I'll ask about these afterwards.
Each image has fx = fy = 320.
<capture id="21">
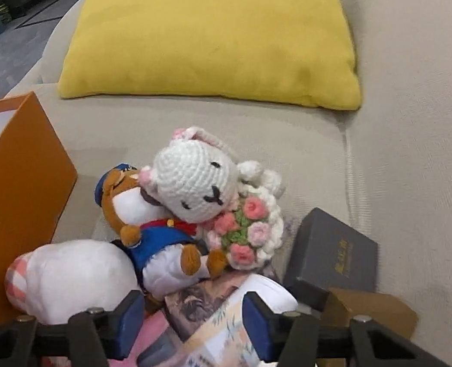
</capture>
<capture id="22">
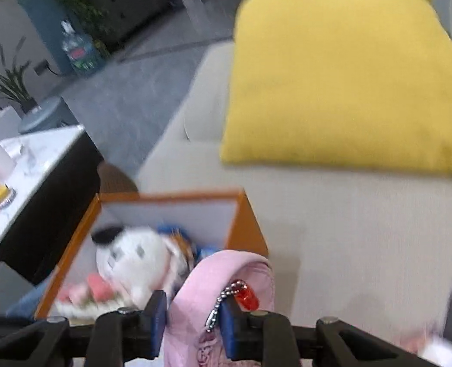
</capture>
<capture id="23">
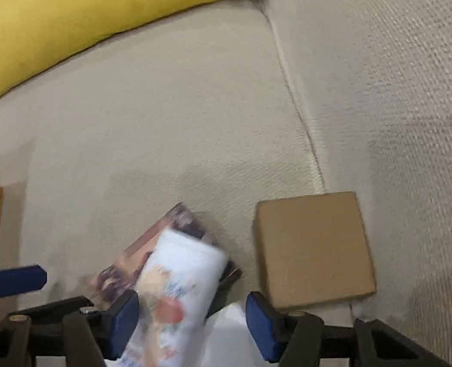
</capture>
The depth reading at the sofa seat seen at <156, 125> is 28 cm.
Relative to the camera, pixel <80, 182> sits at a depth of 27 cm.
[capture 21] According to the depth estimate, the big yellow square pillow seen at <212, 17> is 39 cm from the camera.
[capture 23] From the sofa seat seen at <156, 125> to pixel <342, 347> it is 24 cm.
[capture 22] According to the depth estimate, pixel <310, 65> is 47 cm from the camera.
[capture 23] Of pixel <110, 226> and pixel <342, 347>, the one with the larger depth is pixel <110, 226>.
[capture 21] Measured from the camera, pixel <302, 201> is 32 cm away.
